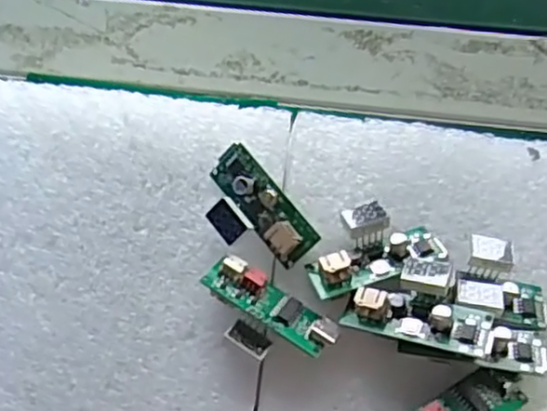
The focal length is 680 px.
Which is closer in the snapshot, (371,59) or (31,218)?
(31,218)

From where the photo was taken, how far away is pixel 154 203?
205mm

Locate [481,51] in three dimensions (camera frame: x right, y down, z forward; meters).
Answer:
(0.080, -0.059, 0.263)

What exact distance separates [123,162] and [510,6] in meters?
0.171

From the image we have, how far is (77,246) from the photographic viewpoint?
0.659ft

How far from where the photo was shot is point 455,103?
0.839 ft

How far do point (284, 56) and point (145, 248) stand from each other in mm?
102

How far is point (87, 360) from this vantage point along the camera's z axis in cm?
19.0

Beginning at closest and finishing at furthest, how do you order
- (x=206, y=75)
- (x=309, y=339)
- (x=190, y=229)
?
1. (x=309, y=339)
2. (x=190, y=229)
3. (x=206, y=75)

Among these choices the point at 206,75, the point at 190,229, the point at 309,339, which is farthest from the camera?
the point at 206,75

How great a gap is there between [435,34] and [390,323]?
0.430 feet

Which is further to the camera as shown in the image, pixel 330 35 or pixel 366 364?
pixel 330 35

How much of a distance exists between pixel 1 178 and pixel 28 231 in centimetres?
2.0

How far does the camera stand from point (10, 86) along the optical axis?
8.66 inches

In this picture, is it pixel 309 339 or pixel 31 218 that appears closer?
pixel 309 339

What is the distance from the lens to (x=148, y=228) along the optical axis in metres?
0.203

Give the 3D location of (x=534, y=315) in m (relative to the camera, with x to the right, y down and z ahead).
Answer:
(0.073, 0.031, 0.191)

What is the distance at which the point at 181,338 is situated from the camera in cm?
19.2

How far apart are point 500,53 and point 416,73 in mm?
34

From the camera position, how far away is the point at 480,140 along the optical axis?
21.5 cm

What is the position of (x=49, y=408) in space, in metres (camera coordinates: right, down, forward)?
(-0.062, 0.056, 0.185)

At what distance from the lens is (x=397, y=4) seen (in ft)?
0.903

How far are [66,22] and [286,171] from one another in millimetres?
121
